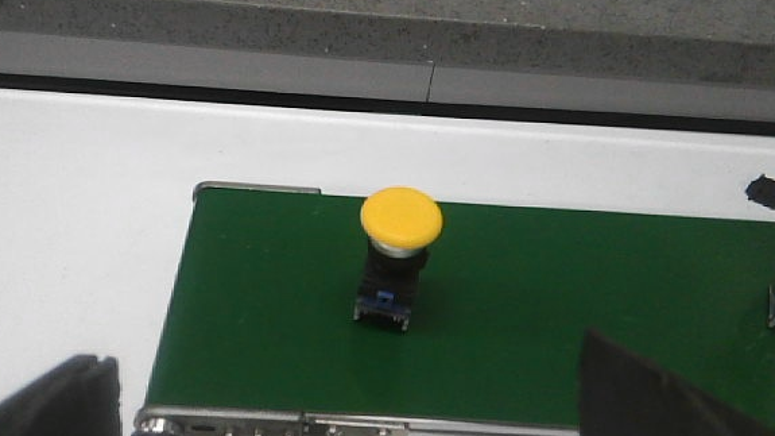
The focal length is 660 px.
Question: Would you mind estimating how wide the yellow button @ x=402, y=218 is? Give it in cm. Digits only.
Answer: 3.8

